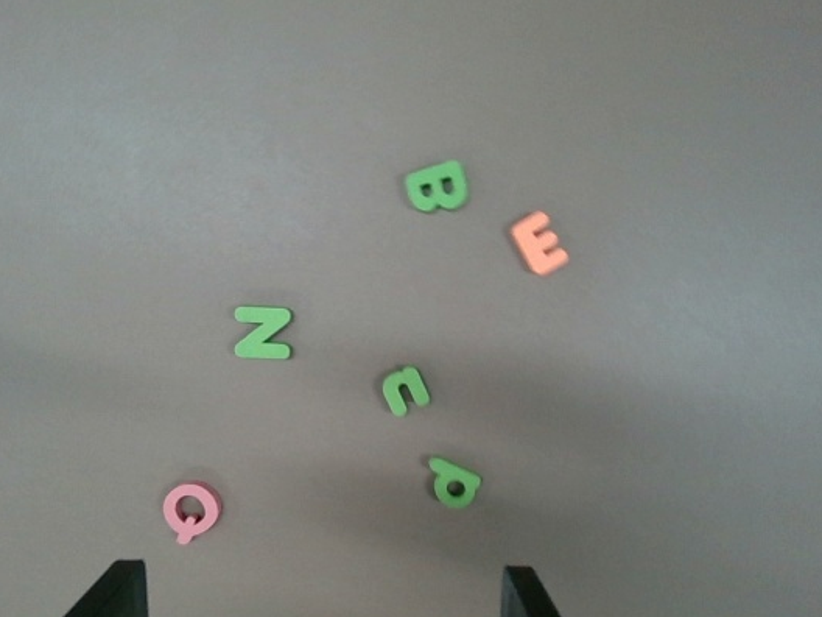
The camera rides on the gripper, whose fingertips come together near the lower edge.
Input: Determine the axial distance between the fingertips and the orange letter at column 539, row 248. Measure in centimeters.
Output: It's 18.6 cm.
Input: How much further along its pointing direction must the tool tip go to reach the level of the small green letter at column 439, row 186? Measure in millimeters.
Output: It's 183 mm.
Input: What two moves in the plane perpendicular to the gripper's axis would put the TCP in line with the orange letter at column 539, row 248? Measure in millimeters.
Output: It's 109 mm right and 112 mm up.
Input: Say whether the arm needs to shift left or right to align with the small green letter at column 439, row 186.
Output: Going by the photo, right.
